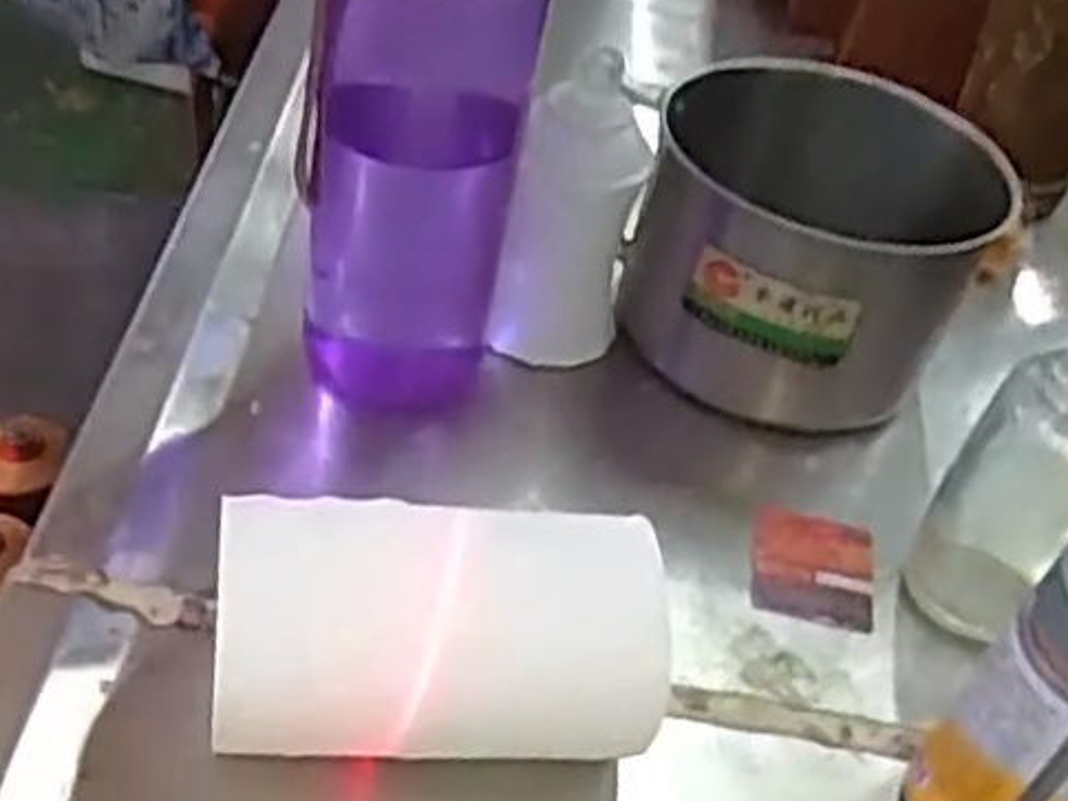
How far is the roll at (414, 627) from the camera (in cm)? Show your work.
Endpoints: (213, 624), (669, 644)
Real size ≈ 13.5 cm
Size in pixels = sqrt((669 - 213)^2 + (644 - 624)^2) = 456 px
Focal length ≈ 1380 px
Distance from the camera = focal length * real size / size in pixels = 1380 * 13.5 / 456 = 40.9 cm
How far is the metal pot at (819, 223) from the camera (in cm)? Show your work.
Endpoints: (634, 226), (1015, 226)
Real size ≈ 15.3 cm
Size in pixels = 1015 - 634 = 381 px
Distance from the camera = focal length * real size / size in pixels = 1380 * 15.3 / 381 = 55.4 cm
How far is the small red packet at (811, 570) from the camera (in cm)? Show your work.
Endpoints: (768, 508), (870, 632)
Real size ≈ 5.8 cm
Size in pixels = sqrt((870 - 768)^2 + (632 - 508)^2) = 161 px
Distance from the camera = focal length * real size / size in pixels = 1380 * 5.8 / 161 = 49.7 cm
